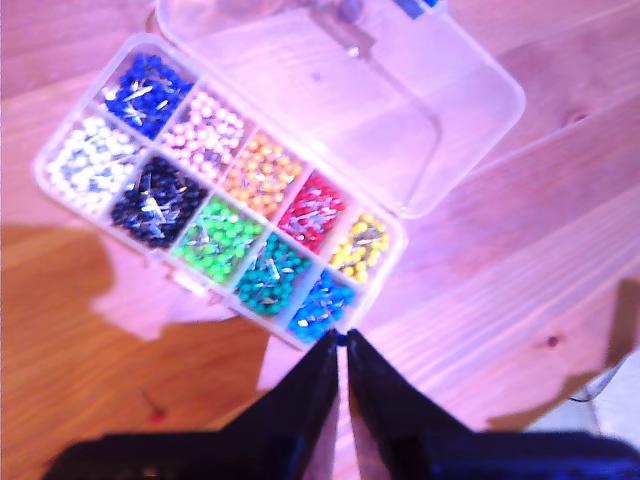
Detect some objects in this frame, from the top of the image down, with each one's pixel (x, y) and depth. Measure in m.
colorful ball head pin: [145, 96]; 0.164 m
clear plastic compartment box: [275, 160]; 0.179 m
colorful ball head pin: [221, 236]; 0.171 m
colorful ball head pin: [362, 249]; 0.189 m
colorful ball head pin: [266, 288]; 0.179 m
colorful ball head pin: [325, 306]; 0.185 m
red pin: [158, 414]; 0.175 m

